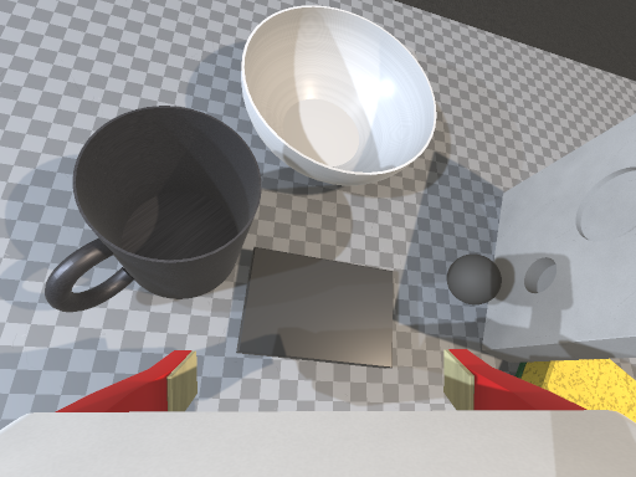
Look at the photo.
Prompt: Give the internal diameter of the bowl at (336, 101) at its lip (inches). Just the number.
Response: 5.7

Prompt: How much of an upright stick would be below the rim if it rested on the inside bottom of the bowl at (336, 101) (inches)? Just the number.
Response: 2.3

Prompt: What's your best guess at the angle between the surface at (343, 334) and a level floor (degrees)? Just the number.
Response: 0

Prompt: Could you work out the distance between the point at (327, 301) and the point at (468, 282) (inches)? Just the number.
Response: 4.2

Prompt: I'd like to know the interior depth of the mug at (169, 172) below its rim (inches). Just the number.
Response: 3.4

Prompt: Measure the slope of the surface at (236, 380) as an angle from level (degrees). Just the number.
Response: 0

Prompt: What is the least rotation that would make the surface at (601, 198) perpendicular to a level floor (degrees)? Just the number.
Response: 0

